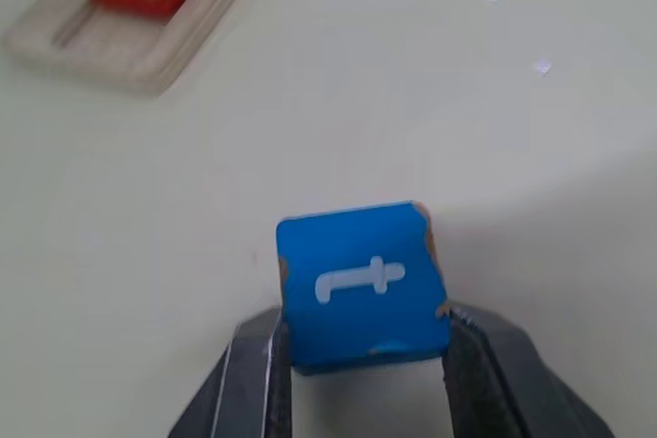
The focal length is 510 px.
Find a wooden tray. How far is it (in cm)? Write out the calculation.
Location: (67, 35)
Edge pixels: (3, 39), (204, 39)
Apparent span = 204 - 3 = 201 px
True span: about 6.5 cm
Distance = focal length * true span / apparent span = 510 * 6.5 / 201 = 16.5 cm
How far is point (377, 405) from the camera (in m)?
0.104
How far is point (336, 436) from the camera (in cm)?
10.0
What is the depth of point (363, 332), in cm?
9.5
